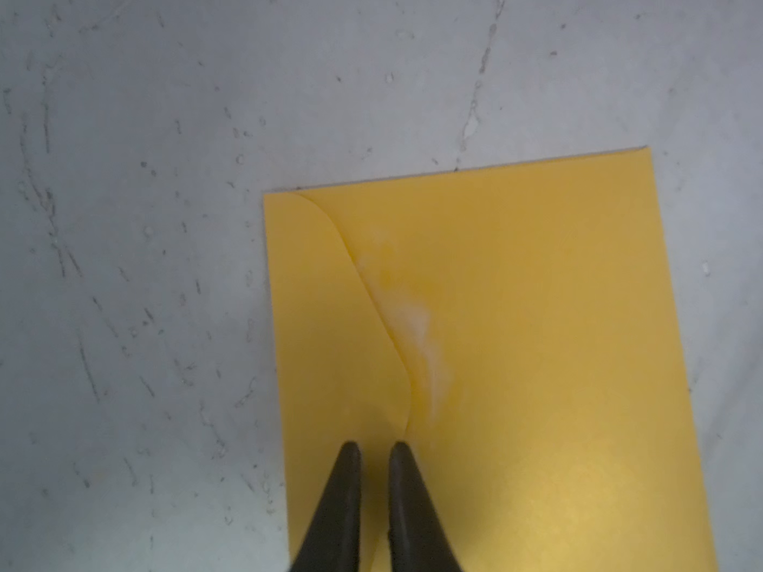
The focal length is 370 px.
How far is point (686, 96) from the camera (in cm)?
10.1
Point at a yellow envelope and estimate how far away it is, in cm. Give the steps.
Location: (475, 309)
Endpoints: (281, 414), (683, 365)
Size in pixels = √((683 - 281)² + (414 - 365)²) = 405 px
Physical size ≈ 11.8 cm
Distance = focal length × physical size / size in pixels = 370 × 11.8 / 405 = 10.8 cm
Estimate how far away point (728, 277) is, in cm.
10.3
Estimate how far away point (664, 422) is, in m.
0.105
